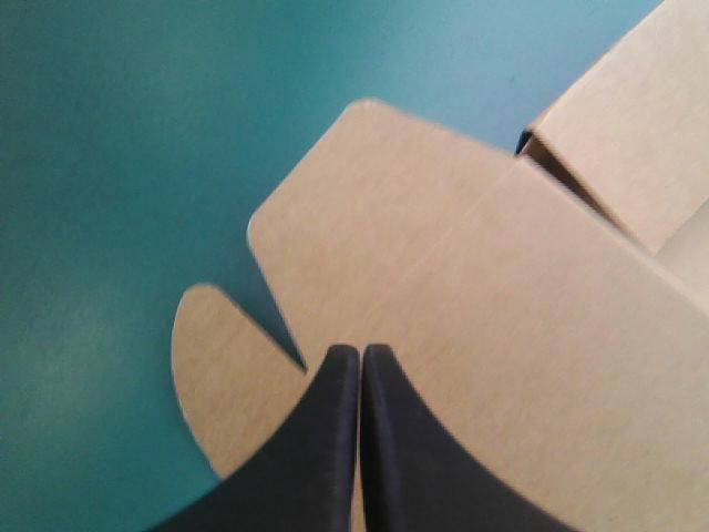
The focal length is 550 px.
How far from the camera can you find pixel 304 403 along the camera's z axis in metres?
0.092

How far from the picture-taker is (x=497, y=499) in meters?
0.067

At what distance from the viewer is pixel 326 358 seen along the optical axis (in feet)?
0.360

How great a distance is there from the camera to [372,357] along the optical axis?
11.0 cm

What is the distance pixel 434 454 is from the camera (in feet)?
0.254

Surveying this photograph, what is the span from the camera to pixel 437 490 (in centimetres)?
6.8

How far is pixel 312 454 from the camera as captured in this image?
3.01 inches

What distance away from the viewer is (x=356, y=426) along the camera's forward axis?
9.8 cm
